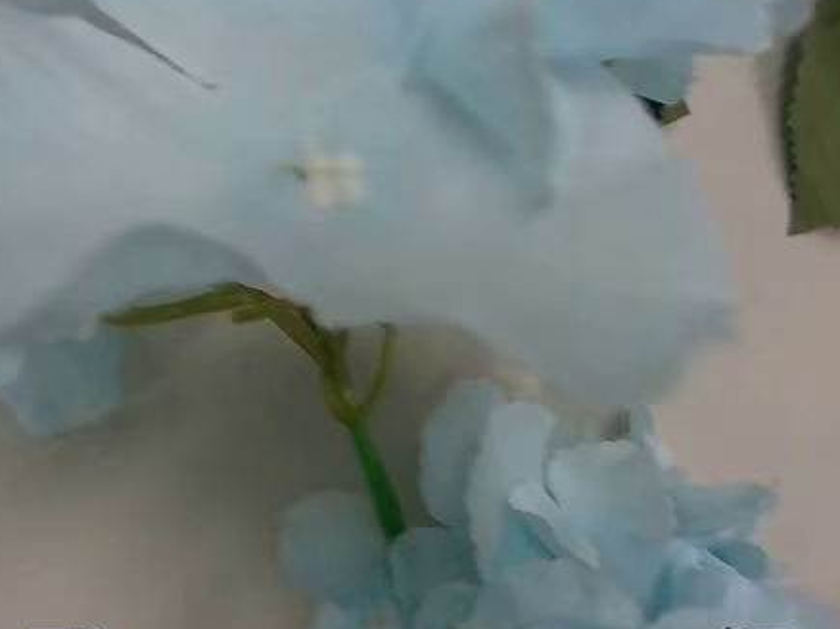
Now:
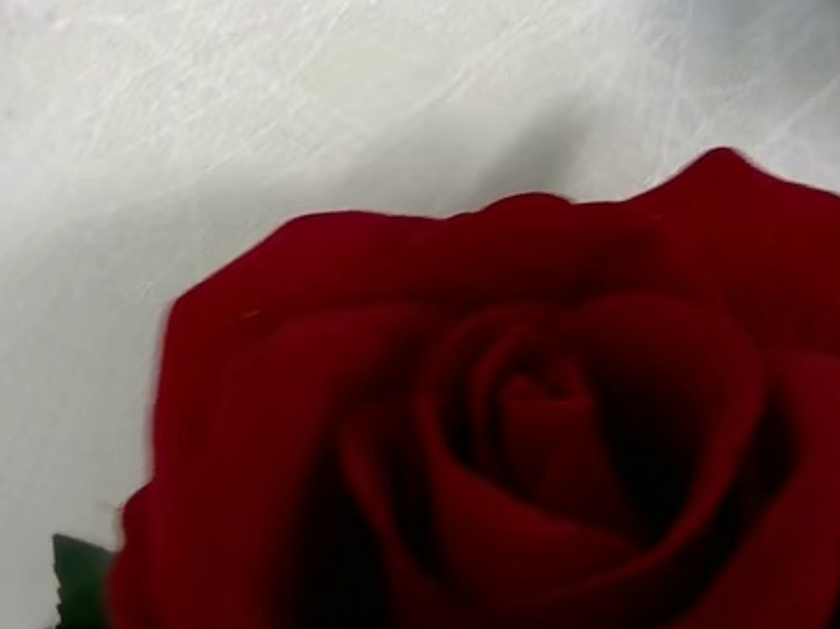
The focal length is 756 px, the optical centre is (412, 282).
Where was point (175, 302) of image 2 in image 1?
out of view
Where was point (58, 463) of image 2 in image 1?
out of view
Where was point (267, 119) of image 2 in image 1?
out of view
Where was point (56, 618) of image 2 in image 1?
out of view
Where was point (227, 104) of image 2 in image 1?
out of view
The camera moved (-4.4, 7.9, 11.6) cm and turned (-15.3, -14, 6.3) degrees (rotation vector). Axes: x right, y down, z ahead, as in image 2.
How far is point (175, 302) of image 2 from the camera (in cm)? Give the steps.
In image 1: out of view, so can't triangulate
Estimated depth ≈ 8.6 cm
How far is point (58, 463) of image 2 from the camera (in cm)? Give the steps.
In image 1: out of view, so can't triangulate
Estimated depth ≈ 9.3 cm
